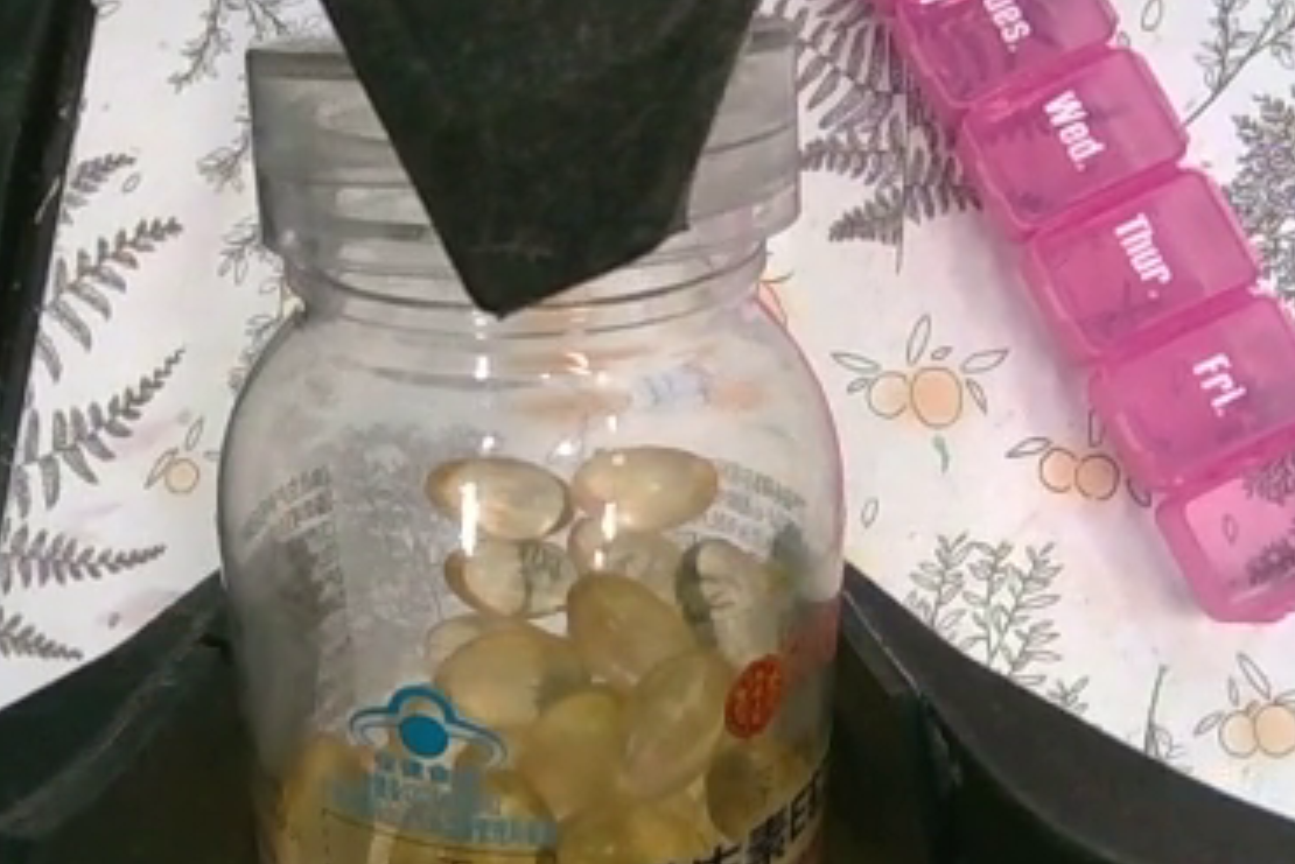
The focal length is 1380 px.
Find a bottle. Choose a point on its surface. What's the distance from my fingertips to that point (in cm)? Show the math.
Where the fingertips would meet: pixel (545, 574), depth ≈ 14.9 cm
Bottle: pixel (537, 540), depth ≈ 9.5 cm
Forward = object depth − fingertip depth = 9.5 − 14.9 = -5.4 cm
Right of the fingertips ≈ 0.0 cm
Down from the fingertips ≈ -0.9 cm
Distance = √(forward² + right² + down²) = √((-5.4)² + 0.0² + (-0.9)²) = 5.5 cm
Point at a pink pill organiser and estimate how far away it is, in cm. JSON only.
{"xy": [1282, 501], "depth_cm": 28.2}
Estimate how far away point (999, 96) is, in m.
0.277
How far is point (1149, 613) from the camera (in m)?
0.280
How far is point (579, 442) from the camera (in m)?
0.096
